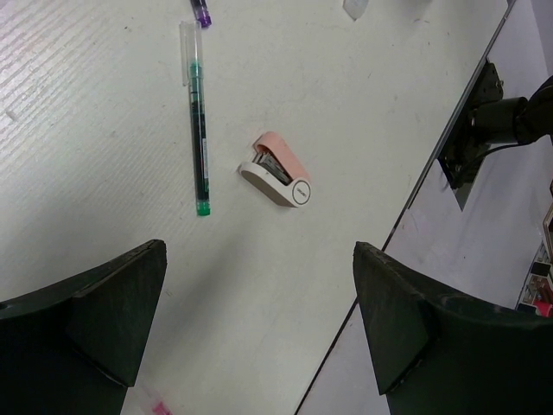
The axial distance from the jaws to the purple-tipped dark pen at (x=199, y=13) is 18 cm.
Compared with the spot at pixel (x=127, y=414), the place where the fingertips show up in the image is higher.
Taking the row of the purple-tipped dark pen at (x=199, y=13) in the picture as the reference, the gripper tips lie below it.
